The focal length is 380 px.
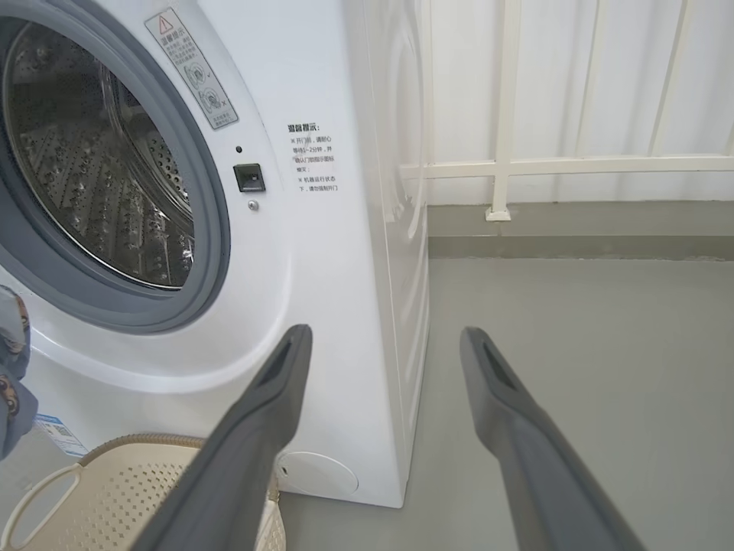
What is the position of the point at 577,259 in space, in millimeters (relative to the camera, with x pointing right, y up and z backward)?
(537, 39, -926)

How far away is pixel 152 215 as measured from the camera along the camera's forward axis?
2.170 ft

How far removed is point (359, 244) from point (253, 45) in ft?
0.475

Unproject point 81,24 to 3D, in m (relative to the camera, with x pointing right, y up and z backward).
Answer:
(-0.201, 0.177, -0.254)

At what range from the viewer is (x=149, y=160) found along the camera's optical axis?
69.3 centimetres

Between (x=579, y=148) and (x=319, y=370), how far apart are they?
2.914 feet

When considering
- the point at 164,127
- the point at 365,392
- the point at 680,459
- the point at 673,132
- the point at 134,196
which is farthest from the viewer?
the point at 673,132

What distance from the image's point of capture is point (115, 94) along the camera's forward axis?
621 millimetres

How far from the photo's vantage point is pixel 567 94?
2.809ft

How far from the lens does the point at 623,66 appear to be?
806mm

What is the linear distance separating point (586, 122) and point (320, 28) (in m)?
0.885

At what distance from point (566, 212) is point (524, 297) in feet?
1.131

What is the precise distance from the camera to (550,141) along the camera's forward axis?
36.13 inches

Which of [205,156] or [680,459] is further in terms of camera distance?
[680,459]

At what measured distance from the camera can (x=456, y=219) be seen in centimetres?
104.0

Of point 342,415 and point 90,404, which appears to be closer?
point 342,415

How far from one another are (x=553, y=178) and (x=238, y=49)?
0.983 m

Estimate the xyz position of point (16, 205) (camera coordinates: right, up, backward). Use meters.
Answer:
(-0.406, 0.081, -0.423)

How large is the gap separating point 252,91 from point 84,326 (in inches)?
14.78

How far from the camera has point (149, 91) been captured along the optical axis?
0.882ft

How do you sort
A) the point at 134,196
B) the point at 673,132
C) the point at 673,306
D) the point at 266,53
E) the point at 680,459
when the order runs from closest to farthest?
the point at 266,53 → the point at 680,459 → the point at 134,196 → the point at 673,306 → the point at 673,132

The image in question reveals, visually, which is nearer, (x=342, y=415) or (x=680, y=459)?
(x=342, y=415)

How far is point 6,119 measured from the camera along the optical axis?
0.401 m
